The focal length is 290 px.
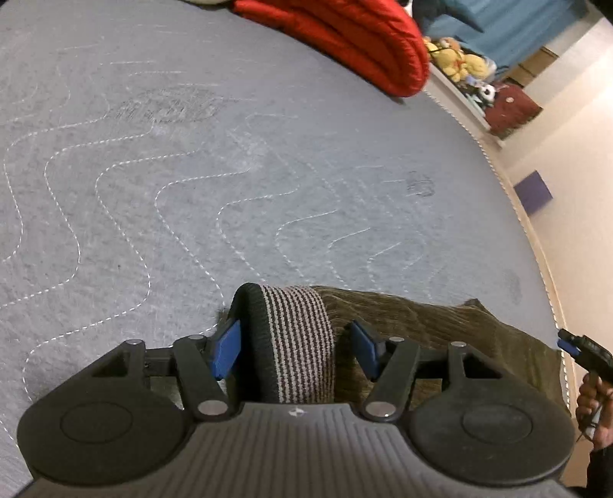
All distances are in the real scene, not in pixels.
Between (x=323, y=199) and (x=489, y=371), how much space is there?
236 millimetres

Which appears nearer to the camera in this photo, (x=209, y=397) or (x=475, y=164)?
(x=209, y=397)

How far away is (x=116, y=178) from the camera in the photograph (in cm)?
16.8

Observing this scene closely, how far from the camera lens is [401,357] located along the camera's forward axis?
0.087m

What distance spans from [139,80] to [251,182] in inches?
6.89

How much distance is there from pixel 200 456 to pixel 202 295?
5.31 inches

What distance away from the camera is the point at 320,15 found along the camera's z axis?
483 mm

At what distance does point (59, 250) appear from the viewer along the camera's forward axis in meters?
0.126

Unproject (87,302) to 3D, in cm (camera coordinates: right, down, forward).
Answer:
(-11.9, 2.5, 12.7)

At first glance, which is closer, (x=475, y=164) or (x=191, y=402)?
(x=191, y=402)

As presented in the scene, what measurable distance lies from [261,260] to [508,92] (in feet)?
6.113

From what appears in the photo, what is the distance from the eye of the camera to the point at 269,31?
1.613 feet

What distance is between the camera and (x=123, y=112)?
7.64 inches

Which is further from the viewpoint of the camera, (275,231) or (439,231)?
(439,231)

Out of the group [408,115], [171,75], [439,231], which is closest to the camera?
[171,75]

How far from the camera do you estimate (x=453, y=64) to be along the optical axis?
3.574 feet

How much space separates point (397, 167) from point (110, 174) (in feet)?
1.354

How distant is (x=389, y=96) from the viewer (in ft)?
2.232

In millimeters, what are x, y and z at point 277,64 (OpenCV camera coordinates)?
(-36, -330, 404)

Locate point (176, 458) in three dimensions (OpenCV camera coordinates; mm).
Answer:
(-24, 39, 42)

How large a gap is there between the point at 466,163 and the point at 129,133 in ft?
3.249

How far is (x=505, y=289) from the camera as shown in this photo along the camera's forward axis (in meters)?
0.515

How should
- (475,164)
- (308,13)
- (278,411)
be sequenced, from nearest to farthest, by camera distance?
(278,411) → (308,13) → (475,164)
